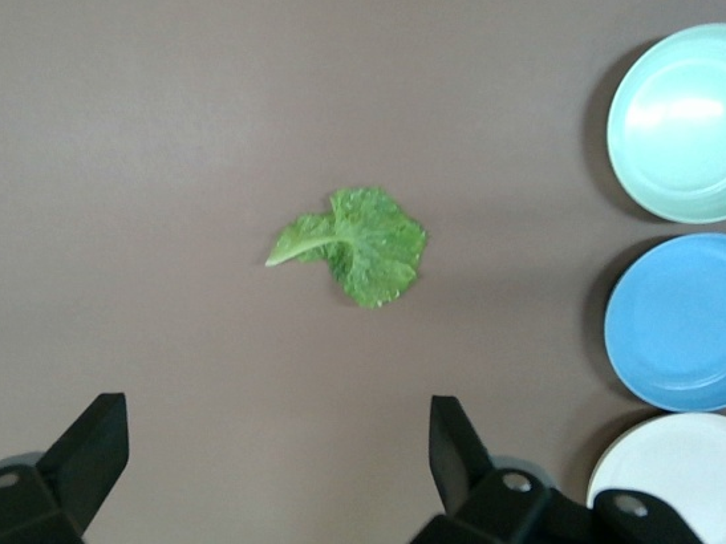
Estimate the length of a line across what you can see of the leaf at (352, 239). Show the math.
Real size: about 14.1 cm
Edges: (299, 216), (417, 267)
Size in the image = sqrt((417 - 299)^2 + (267 - 216)^2) = 129 px
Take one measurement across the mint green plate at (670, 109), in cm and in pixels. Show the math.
Real size: about 18.6 cm
Edges: (669, 36), (669, 219)
Size in the image = 219 - 36 = 183 px
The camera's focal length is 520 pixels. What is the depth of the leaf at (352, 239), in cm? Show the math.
Distance = focal length * real size / size in the image = 520 * 14.1 / 129 = 56.8 cm
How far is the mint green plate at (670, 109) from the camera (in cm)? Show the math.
Distance = focal length * real size / size in the image = 520 * 18.6 / 183 = 52.9 cm
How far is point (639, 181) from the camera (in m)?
0.538
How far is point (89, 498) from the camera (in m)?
0.128
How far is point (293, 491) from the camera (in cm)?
61.7
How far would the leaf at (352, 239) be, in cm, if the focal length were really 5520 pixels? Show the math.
Distance = focal length * real size / size in the image = 5520 * 14.1 / 129 = 603.3 cm
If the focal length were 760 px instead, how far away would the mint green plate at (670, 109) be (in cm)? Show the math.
Distance = focal length * real size / size in the image = 760 * 18.6 / 183 = 77.2 cm
